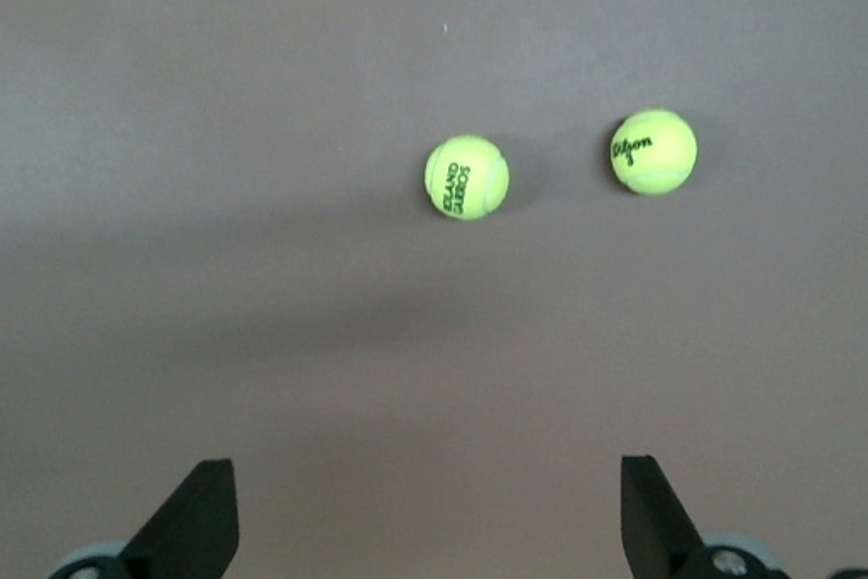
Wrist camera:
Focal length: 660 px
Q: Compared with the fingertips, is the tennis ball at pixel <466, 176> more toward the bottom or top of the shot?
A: Top.
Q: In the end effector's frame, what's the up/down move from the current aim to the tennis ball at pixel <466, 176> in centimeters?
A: 6.0 centimetres up.
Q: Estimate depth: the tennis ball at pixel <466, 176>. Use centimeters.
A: Around 50.6 centimetres.
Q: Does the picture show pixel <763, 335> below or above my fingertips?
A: Above.
